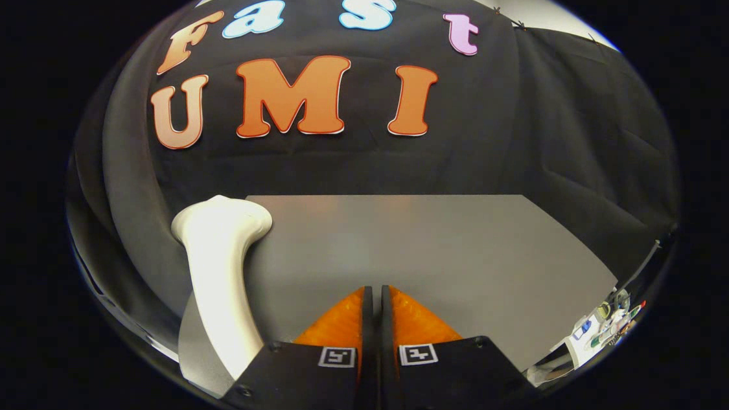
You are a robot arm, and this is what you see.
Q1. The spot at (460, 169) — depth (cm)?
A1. 82.6 cm

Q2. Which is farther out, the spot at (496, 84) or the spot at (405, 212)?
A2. The spot at (496, 84)

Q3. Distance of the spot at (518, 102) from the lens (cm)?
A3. 68.7 cm

